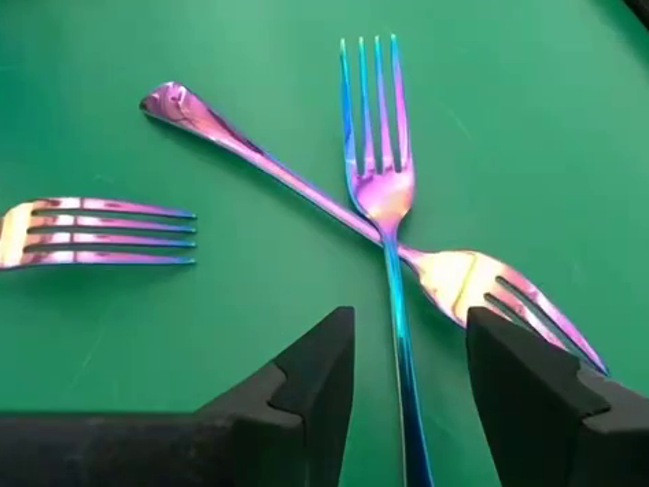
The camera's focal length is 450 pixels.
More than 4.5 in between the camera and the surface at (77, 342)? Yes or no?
yes
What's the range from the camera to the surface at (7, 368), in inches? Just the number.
5.7
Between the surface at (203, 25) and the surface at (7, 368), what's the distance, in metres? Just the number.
0.157
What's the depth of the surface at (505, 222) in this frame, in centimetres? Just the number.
15.4
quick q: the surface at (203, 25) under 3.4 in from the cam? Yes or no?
no
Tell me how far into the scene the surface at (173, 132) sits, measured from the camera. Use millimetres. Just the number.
183
